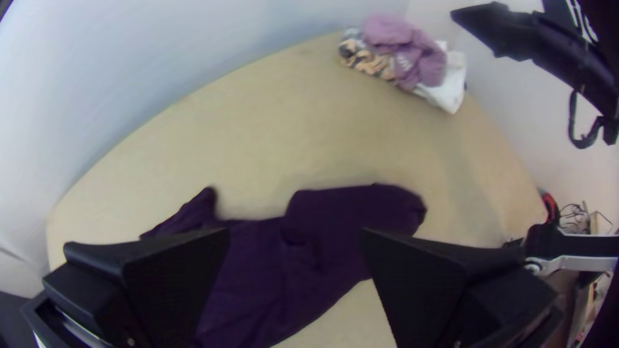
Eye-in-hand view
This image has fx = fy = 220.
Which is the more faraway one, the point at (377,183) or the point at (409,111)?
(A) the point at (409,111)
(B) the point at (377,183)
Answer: A
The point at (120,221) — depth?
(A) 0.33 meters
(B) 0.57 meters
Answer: A
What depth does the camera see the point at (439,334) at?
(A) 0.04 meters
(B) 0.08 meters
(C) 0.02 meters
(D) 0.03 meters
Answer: A
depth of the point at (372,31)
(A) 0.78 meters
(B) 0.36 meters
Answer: B
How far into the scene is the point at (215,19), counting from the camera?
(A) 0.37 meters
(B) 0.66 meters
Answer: A
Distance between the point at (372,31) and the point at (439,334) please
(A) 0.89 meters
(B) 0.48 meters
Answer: B
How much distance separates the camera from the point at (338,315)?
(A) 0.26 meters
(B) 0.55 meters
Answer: A
